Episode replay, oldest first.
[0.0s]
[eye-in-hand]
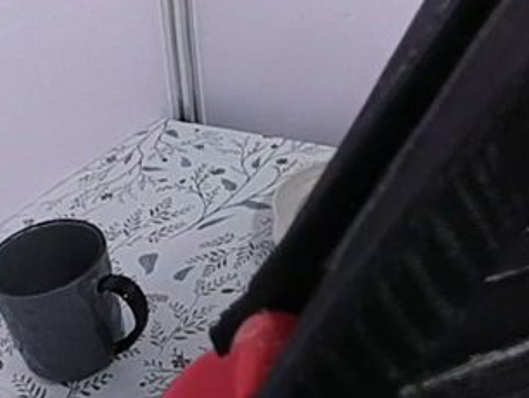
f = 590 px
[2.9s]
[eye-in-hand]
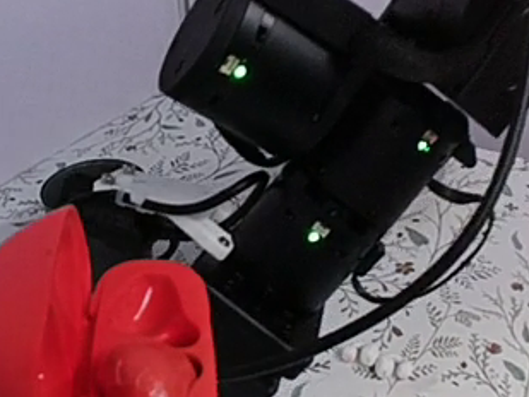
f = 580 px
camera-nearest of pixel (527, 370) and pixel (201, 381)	Pixel (201, 381)
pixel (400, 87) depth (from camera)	225 millimeters
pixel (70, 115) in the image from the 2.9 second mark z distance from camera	709 millimeters
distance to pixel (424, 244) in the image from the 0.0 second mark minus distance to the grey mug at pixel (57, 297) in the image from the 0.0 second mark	-308 millimeters
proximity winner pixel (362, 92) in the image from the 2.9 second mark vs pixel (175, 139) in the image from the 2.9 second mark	Pixel (362, 92) in the image from the 2.9 second mark
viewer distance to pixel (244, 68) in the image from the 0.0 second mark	775 millimeters
